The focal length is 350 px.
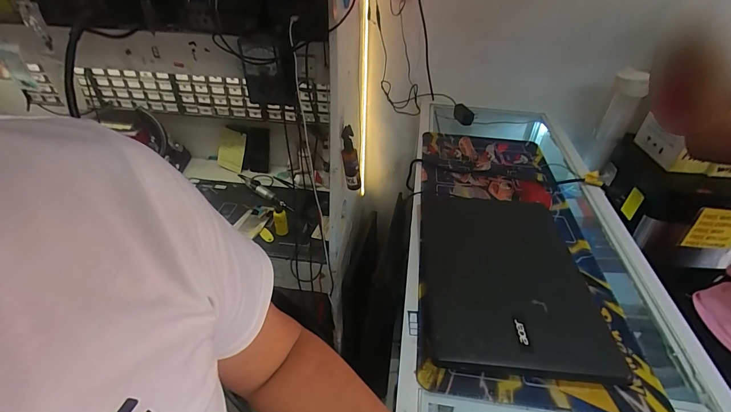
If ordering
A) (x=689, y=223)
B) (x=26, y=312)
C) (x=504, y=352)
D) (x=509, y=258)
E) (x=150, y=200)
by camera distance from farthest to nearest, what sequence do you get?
1. (x=689, y=223)
2. (x=509, y=258)
3. (x=504, y=352)
4. (x=150, y=200)
5. (x=26, y=312)

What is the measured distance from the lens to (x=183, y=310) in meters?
0.204

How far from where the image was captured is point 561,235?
649mm

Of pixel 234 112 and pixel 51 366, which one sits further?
pixel 234 112

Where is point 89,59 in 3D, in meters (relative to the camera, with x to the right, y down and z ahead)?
(-0.734, -0.391, 0.937)

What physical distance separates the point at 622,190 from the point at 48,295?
118.9cm

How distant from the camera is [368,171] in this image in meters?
1.556

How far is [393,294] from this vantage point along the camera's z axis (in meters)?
1.049

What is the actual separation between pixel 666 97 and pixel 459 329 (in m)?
1.050

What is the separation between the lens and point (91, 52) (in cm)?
92.3

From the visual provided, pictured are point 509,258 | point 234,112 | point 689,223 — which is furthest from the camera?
point 234,112

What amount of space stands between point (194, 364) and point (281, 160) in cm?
115.6

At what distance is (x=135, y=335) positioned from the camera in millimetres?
176

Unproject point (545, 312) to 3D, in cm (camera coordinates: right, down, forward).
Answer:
(25.0, 14.8, 48.7)

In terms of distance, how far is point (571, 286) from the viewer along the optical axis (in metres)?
0.550

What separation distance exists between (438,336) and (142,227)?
37.2cm

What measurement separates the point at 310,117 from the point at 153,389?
994 millimetres

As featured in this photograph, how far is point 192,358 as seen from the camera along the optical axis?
206 mm

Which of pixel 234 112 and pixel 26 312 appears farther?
pixel 234 112

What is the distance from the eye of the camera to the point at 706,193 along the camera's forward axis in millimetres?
856

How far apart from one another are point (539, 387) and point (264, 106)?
39.44 inches

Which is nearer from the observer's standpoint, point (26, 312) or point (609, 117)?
point (26, 312)

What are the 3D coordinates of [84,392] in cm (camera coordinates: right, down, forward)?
(-12.2, 8.1, 15.3)
